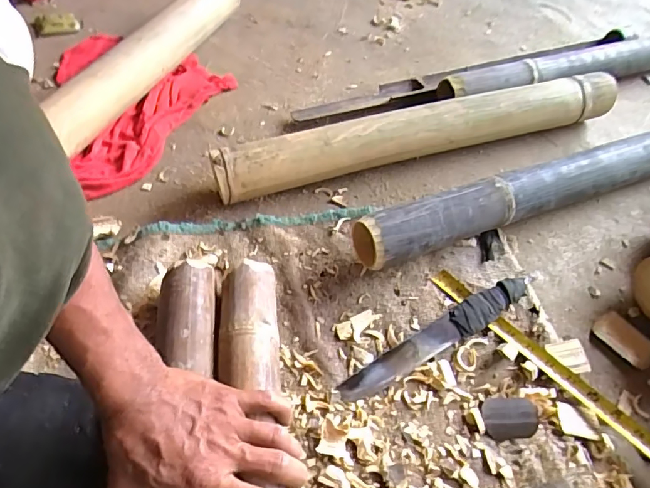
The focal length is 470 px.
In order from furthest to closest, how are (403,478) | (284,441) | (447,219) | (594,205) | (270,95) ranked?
(270,95), (594,205), (447,219), (403,478), (284,441)

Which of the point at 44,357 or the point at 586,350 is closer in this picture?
the point at 44,357

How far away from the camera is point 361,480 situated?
44.3 centimetres

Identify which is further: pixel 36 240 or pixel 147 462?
pixel 147 462

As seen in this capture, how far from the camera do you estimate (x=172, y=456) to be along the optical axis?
0.353 meters

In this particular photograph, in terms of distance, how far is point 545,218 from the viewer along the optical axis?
0.635 metres

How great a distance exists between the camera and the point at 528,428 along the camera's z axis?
46.8 cm

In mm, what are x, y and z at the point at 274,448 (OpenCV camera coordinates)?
(-41, 168, 384)

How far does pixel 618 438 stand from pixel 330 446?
0.967 feet

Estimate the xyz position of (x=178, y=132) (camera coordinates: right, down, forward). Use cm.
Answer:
(-21.1, -16.0, 67.0)

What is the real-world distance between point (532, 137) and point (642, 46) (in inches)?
12.12

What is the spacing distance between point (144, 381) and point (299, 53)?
2.033ft

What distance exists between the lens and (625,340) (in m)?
0.544

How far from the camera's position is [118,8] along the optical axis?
0.826 m

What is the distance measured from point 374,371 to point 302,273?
0.469 ft

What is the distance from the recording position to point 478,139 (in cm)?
67.3

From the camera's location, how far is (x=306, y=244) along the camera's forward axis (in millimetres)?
587

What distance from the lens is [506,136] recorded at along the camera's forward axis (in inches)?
27.19

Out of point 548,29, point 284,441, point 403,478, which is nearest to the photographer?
point 284,441

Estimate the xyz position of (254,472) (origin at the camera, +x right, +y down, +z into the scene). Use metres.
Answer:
(-0.056, 0.180, 0.369)

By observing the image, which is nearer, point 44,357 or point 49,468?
point 49,468

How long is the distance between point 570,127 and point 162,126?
0.618m

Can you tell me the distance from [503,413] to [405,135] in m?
0.353
